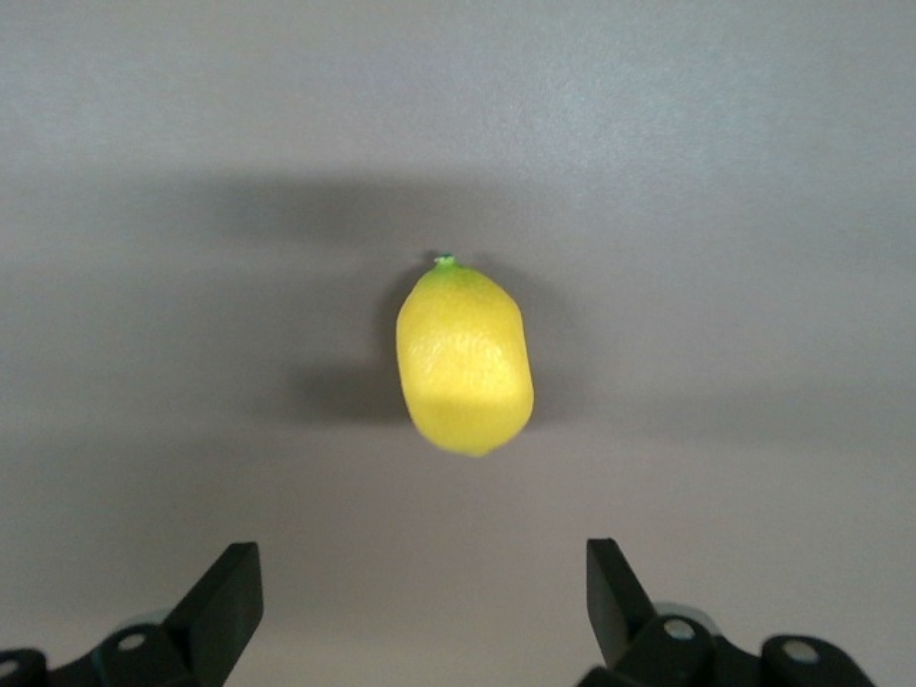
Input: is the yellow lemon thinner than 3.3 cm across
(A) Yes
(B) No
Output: B
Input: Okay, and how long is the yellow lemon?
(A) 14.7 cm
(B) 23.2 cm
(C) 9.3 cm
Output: C
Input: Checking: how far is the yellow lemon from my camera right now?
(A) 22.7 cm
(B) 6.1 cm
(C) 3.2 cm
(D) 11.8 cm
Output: A
